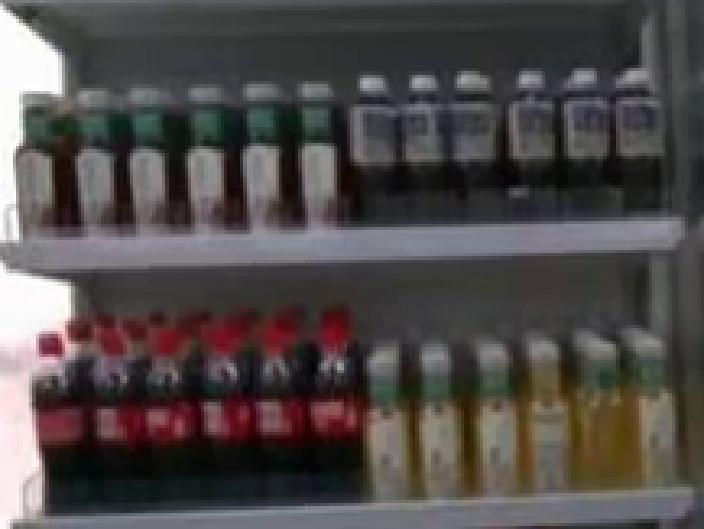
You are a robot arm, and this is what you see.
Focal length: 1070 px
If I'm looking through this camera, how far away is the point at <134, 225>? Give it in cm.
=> approx. 144.4 centimeters
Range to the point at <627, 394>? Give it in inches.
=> approx. 55.1 inches
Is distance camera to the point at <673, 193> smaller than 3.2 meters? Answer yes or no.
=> yes
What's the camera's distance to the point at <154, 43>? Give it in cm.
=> approx. 171.5 centimeters
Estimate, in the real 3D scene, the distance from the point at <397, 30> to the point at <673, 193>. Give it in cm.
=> approx. 49.1 centimeters
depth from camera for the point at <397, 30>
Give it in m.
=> approx. 1.642 meters
